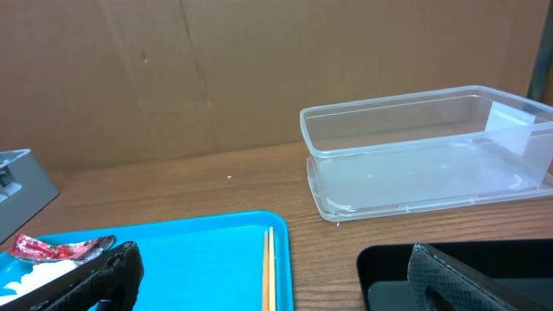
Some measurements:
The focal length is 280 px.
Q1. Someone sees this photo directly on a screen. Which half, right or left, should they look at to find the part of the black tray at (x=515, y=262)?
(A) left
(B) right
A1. B

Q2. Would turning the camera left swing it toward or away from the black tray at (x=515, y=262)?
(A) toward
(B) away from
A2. B

